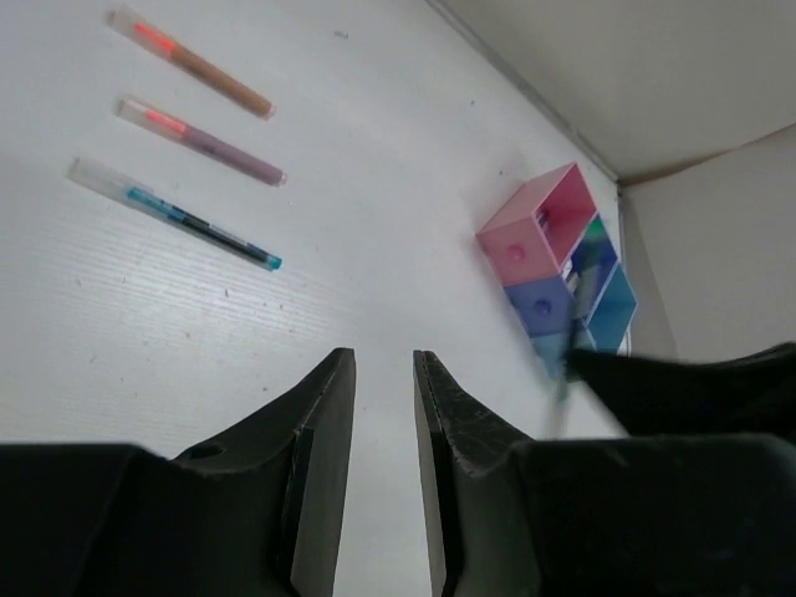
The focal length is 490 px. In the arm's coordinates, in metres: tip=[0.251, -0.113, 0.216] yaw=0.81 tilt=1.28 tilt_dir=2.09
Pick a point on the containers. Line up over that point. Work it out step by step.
Containers: at (552, 268)
Where the gripper would land: (158, 401)
Gap right in the image: about 0.363 m
Gap up in the image: about 0.155 m
Image right, in the arm's axes = (cos(yaw), sin(yaw)) = (cos(0.81), sin(0.81)) = (0.689, 0.724)
Image up, in the arm's axes = (-sin(yaw), cos(yaw)) = (-0.724, 0.689)
Move = gap right * image right + gap up * image up = 0.363 * (0.689, 0.724) + 0.155 * (-0.724, 0.689) = (0.138, 0.370) m
New position = tip + move = (0.251, -0.113) + (0.138, 0.370) = (0.389, 0.257) m
Length of the move = sqrt(0.138^2 + 0.370^2) = 0.395 m
Already lined up (within 0.02 m)? 0.395 >= 0.02, so no
